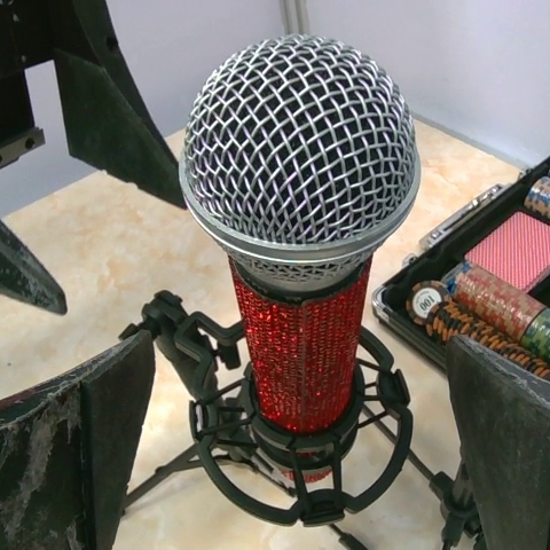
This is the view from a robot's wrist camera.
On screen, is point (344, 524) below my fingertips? Yes.
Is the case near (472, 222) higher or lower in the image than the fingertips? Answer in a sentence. In the image, the case near (472, 222) appears higher than the fingertips.
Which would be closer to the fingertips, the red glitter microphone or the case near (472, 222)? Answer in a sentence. That would be the red glitter microphone.
